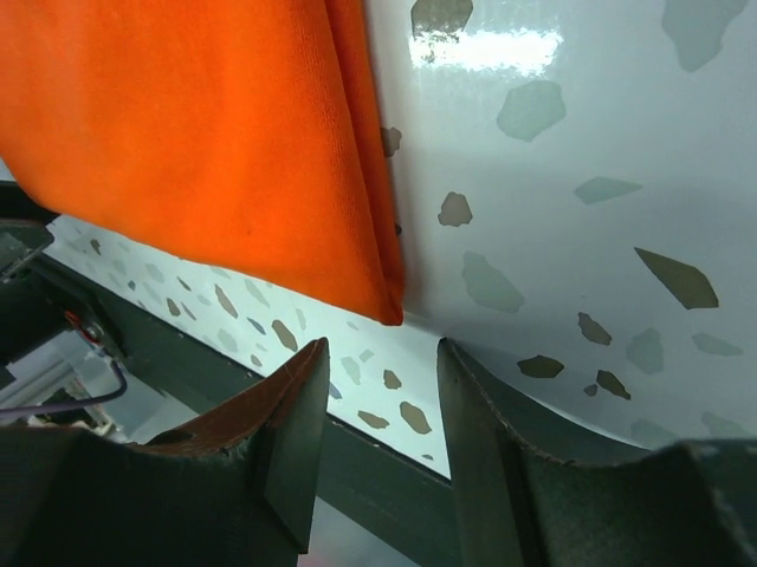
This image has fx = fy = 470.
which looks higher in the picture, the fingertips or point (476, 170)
point (476, 170)

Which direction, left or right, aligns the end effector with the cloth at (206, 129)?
left

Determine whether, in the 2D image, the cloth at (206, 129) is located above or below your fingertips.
above

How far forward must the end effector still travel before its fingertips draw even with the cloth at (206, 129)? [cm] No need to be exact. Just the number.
3

